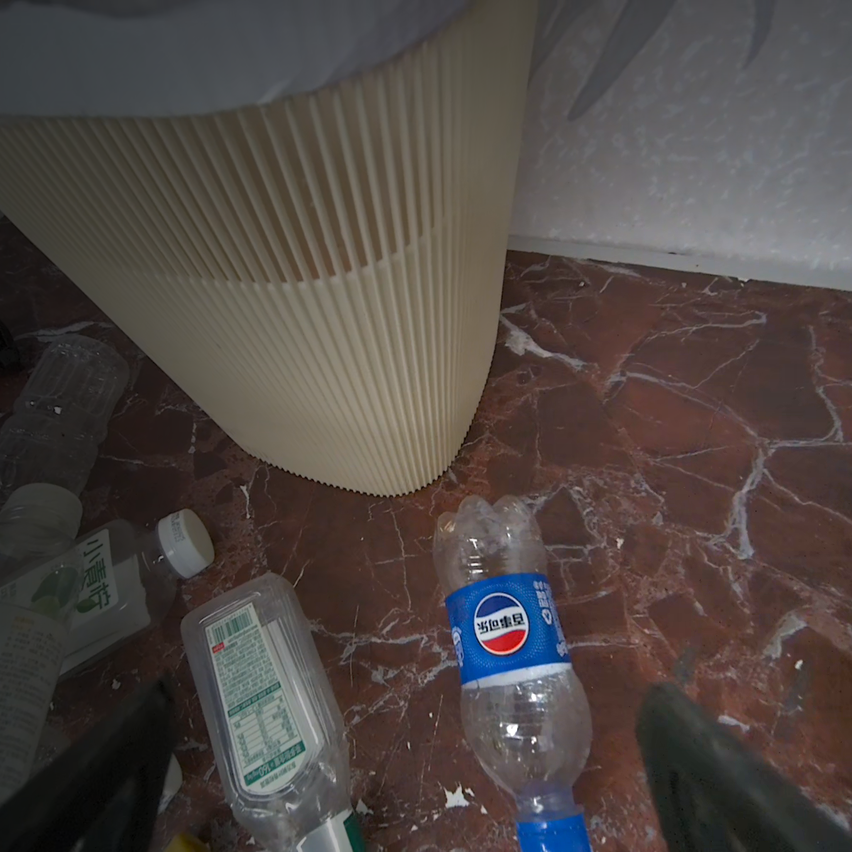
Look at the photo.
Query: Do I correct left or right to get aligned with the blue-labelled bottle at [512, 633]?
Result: right
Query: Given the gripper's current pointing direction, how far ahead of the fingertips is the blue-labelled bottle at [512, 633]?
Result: 0.103 m
